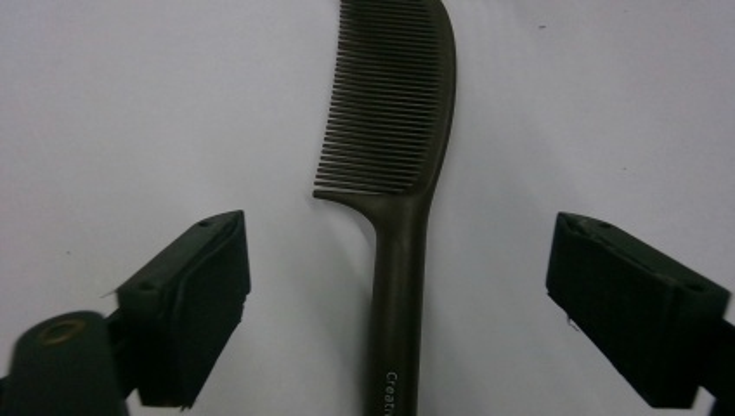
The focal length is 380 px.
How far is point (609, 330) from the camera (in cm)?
7.7
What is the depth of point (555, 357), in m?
0.149
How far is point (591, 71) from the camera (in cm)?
17.2
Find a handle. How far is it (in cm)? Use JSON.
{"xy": [399, 293], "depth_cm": 13.1}
